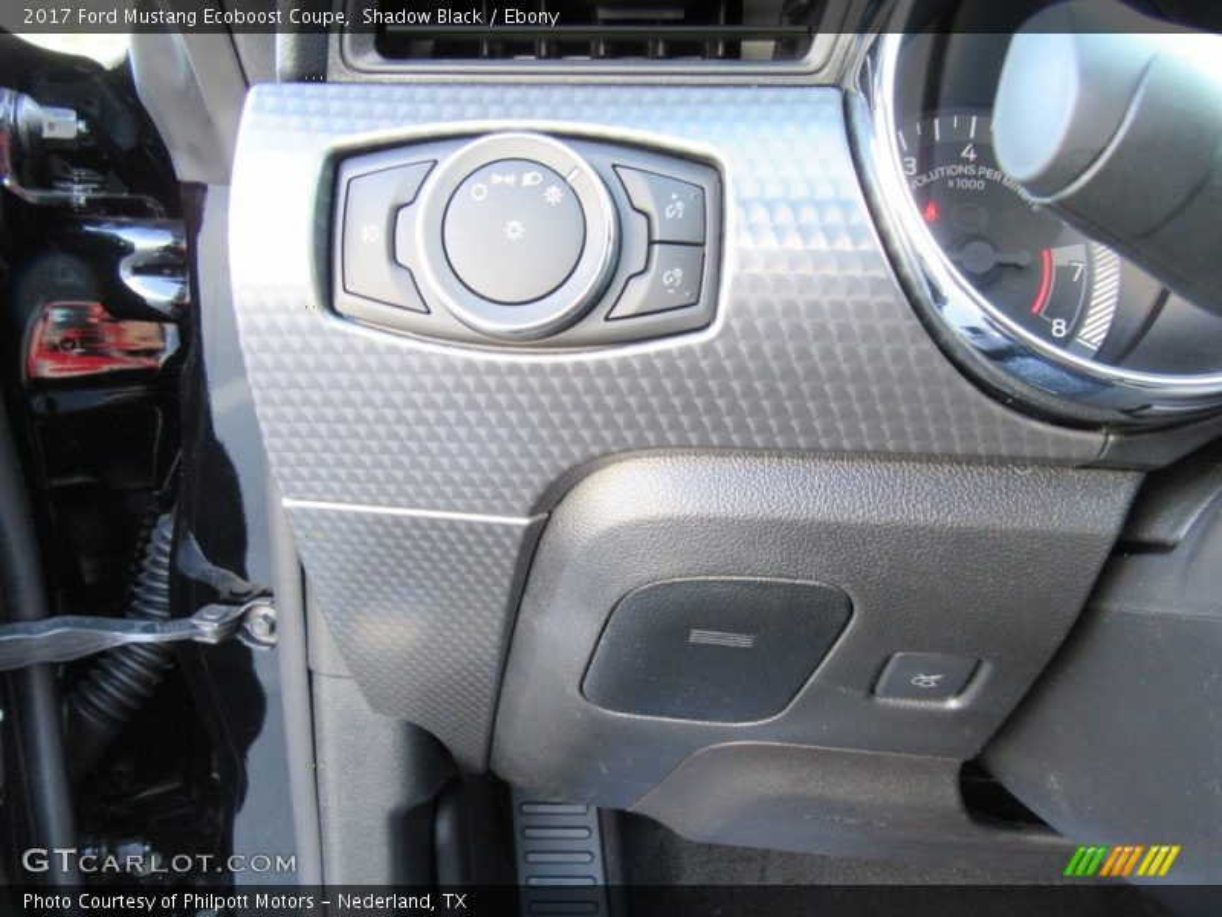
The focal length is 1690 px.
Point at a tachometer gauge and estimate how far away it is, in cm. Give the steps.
Position in the image: (1008, 236)
Opposite edges: (908, 126), (1103, 340)
Size in the image = sqrt((1103 - 908)^2 + (340 - 126)^2) = 290 px
Real size: about 8.2 cm
Distance = focal length * real size / size in the image = 1690 * 8.2 / 290 = 47.8 cm
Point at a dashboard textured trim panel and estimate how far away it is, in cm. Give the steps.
Position in the image: (585, 408)
Opposite edges: (237, 298), (1099, 439)
Size in the image = sqrt((1099 - 237)^2 + (439 - 298)^2) = 873 px
Real size: about 24.9 cm
Distance = focal length * real size / size in the image = 1690 * 24.9 / 873 = 48.2 cm
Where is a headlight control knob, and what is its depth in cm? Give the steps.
Position in the image: (514, 236)
Opposite edges: (397, 231), (617, 240)
Size in the image = sqrt((617 - 397)^2 + (240 - 231)^2) = 220 px
Real size: about 6.1 cm
Distance = focal length * real size / size in the image = 1690 * 6.1 / 220 = 46.9 cm
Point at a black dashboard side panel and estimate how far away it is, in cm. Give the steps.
Position in the image: (804, 531)
Opposite edges: (510, 659), (1115, 531)
Size in the image = sqrt((1115 - 510)^2 + (659 - 531)^2) = 618 px
Real size: about 19.0 cm
Distance = focal length * real size / size in the image = 1690 * 19.0 / 618 = 52.0 cm
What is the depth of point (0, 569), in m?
0.613
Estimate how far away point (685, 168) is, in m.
0.473
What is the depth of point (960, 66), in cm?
47.7
